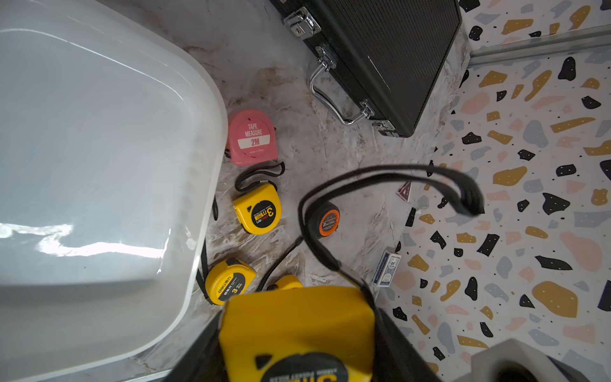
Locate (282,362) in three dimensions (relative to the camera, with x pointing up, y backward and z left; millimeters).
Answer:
(-52, -73, 7)

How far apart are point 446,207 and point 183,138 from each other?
0.647m

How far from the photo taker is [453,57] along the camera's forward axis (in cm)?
49.9

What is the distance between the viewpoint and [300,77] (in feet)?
0.928

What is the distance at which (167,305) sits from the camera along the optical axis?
0.696ft

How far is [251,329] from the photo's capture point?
0.243 feet

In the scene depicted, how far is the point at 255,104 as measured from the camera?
0.847 ft

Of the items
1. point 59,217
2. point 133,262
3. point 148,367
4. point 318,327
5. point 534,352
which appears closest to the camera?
point 318,327

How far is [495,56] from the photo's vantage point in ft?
1.809

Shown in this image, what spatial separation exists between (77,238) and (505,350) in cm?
32.5

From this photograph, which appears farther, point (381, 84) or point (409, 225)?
point (409, 225)

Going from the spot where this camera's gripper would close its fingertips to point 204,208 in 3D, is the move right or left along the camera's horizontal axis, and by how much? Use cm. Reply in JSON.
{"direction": "left", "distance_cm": 8.8}

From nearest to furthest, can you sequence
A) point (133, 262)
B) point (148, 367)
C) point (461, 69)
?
point (133, 262), point (148, 367), point (461, 69)

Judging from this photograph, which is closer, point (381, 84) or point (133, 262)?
point (133, 262)

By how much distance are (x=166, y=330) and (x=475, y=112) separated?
2.558ft

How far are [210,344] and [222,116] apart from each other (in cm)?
15.8

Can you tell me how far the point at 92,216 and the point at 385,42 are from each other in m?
0.365

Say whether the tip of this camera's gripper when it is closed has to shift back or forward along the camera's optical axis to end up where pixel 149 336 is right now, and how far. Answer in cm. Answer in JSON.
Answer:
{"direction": "forward", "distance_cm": 10.3}

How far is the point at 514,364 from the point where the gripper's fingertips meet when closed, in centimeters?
11.2

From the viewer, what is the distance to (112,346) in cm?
18.8

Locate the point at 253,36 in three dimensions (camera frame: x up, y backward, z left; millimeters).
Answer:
(168, -236, 53)

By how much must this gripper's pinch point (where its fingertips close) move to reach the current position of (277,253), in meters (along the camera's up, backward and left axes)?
(-0.032, -0.251, 0.039)

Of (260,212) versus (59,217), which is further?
(260,212)

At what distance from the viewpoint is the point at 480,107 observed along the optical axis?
1.876 ft

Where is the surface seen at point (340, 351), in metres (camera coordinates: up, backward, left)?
(-0.050, -0.076, -0.014)

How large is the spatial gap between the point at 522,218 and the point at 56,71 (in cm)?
77.2

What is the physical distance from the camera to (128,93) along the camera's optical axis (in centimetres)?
18.9
